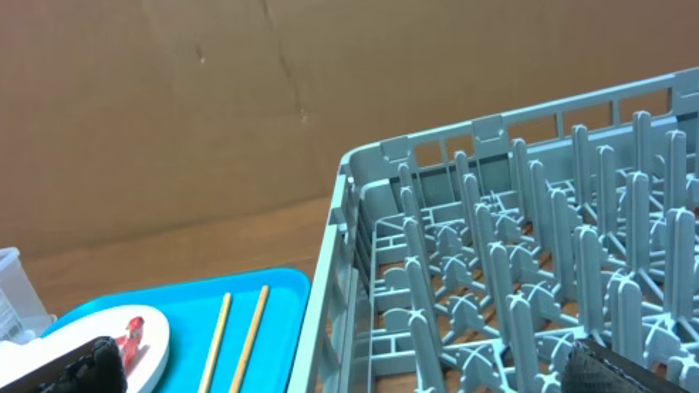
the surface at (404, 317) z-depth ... 34.2 centimeters
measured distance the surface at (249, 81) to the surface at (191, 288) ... 26.4 centimeters
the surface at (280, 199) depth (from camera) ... 65.6 centimeters
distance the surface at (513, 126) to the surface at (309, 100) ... 24.9 centimeters
